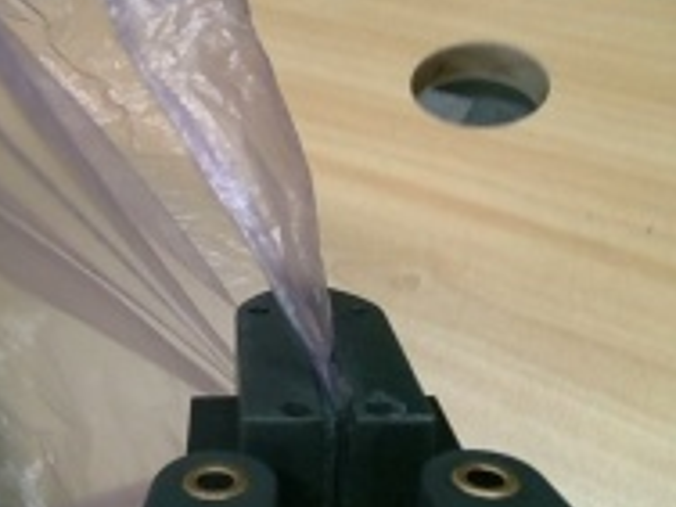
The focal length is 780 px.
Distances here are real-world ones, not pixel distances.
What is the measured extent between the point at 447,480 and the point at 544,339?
0.542ft

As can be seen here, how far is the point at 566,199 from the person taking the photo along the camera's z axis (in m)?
0.26

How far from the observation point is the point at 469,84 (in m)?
0.32

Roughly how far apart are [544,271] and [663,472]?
6.7cm

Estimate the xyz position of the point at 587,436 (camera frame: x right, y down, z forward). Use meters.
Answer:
(0.063, 0.048, 0.209)

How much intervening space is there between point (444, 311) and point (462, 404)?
0.03 meters

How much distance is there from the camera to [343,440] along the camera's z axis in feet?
0.26

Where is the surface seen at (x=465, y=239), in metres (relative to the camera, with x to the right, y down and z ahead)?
(0.039, -0.004, 0.254)

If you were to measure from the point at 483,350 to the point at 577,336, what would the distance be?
0.03m

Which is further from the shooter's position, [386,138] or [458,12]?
[458,12]

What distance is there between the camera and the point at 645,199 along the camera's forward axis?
0.26 meters

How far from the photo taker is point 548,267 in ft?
0.81

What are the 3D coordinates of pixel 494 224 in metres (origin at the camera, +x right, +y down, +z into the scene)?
(0.048, -0.009, 0.258)

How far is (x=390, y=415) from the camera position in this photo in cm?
7.9

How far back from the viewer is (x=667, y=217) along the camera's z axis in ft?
0.84

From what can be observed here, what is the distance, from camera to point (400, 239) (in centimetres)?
25.5

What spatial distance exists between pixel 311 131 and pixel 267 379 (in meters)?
0.21

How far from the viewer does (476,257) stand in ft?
0.82
